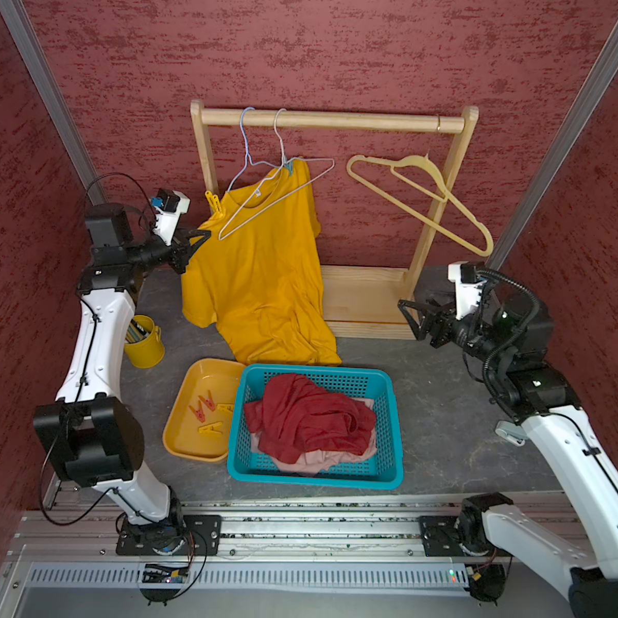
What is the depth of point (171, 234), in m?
0.66
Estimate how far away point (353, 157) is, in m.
0.92
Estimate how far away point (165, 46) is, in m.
0.77
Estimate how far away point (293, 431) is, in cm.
75.6
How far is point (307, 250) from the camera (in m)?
1.02
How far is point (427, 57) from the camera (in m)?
0.78
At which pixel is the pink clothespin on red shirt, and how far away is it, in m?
(210, 402), 0.924 m
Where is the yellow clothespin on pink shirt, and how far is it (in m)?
(209, 427), 0.885 m
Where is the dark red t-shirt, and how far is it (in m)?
(294, 419), 0.765 m
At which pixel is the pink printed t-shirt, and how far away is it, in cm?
(316, 462), 80.3 cm
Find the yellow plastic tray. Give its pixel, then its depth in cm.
(198, 428), 88.1 cm
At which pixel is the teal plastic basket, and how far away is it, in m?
(378, 470), 0.825 m
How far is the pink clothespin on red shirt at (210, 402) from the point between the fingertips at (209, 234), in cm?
42.2
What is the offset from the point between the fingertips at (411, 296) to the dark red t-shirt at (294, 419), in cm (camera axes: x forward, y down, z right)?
6.8, 25.1, -21.8
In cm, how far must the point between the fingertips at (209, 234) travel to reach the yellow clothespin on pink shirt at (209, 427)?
45.4
